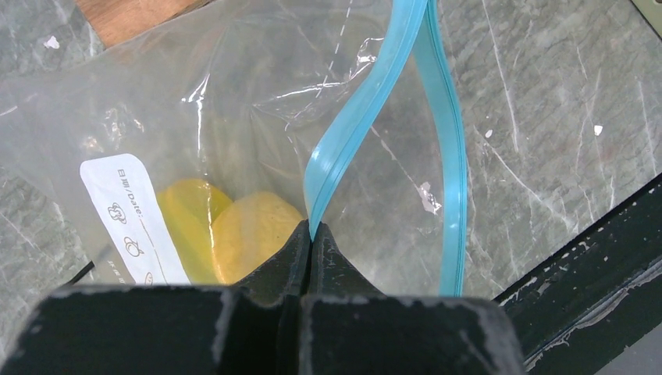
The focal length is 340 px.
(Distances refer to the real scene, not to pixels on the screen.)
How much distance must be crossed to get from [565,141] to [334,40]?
0.24m

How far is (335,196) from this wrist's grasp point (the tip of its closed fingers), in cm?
16.3

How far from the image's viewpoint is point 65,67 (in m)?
0.29

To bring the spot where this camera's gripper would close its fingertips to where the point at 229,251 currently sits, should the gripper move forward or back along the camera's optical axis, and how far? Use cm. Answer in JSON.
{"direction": "forward", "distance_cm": 12.1}

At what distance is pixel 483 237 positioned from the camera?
1.052 feet

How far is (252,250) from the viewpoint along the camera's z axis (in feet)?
0.87

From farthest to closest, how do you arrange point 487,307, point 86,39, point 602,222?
point 602,222
point 86,39
point 487,307

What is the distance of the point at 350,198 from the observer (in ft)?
1.02

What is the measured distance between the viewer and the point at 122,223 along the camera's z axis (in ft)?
0.99

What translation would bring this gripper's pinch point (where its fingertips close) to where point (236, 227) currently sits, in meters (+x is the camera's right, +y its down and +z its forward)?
(-0.070, 0.013, 0.124)

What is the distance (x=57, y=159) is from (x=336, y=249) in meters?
0.32

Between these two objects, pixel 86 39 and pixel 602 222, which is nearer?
pixel 86 39

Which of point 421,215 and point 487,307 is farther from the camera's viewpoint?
point 421,215

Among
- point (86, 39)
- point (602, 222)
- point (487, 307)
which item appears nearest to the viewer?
point (487, 307)

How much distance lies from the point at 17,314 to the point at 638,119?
61.0 cm

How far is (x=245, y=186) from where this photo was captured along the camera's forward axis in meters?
0.31

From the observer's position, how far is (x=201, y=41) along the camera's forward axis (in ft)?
0.97

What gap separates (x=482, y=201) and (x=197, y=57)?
293mm

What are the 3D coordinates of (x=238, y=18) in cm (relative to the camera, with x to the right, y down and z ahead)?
(-8.1, -15.1, 29.6)

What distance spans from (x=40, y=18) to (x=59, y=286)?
238mm

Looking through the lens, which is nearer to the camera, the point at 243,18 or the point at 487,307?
the point at 487,307

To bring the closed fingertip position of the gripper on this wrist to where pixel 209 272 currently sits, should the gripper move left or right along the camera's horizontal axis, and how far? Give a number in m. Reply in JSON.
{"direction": "left", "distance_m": 0.095}

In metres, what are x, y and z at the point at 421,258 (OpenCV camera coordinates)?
(0.087, 0.065, 0.320)

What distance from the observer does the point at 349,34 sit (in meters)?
0.30

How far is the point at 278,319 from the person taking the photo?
4.6 cm

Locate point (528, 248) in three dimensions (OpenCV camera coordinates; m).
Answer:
(0.192, 0.057, 0.323)

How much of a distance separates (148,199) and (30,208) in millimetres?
110
